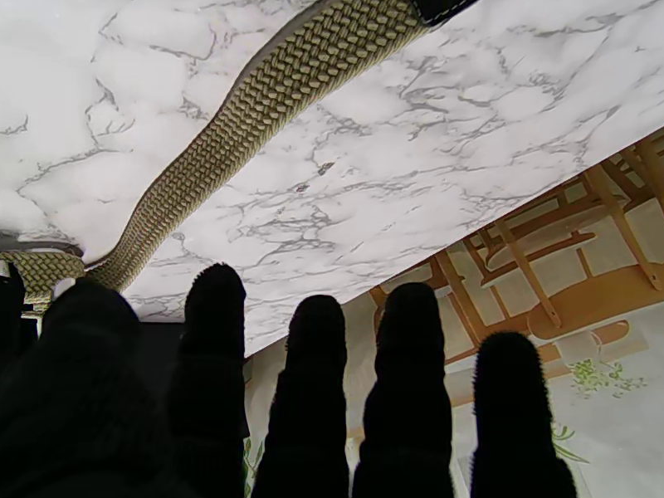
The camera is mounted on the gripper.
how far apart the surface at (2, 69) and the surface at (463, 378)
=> around 642 mm
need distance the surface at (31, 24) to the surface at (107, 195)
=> around 118 mm
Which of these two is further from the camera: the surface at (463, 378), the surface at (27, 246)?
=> the surface at (463, 378)
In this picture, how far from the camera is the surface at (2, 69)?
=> around 176 mm
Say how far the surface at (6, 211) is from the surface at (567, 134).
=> around 409 mm
